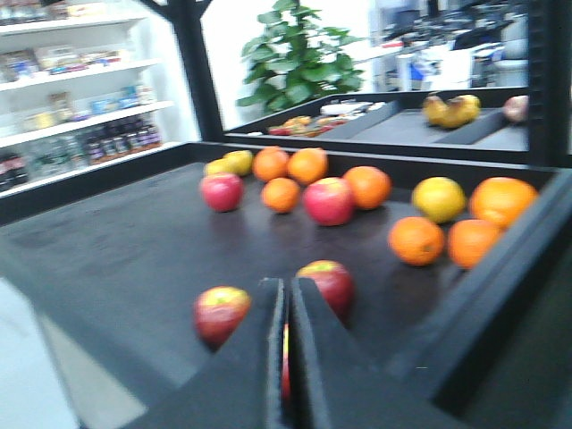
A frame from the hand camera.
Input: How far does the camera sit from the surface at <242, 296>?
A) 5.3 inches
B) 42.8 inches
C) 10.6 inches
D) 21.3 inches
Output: D
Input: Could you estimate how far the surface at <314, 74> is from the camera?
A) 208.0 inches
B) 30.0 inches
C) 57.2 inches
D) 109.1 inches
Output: D
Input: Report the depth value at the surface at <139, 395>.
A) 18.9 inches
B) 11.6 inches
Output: A
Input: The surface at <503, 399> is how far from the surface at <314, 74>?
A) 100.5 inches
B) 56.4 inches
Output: A
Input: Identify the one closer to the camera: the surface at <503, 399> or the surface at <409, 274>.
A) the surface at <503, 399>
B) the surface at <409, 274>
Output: A
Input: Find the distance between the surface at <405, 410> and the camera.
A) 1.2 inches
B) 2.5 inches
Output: B
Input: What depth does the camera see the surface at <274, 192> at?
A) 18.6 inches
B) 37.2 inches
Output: B
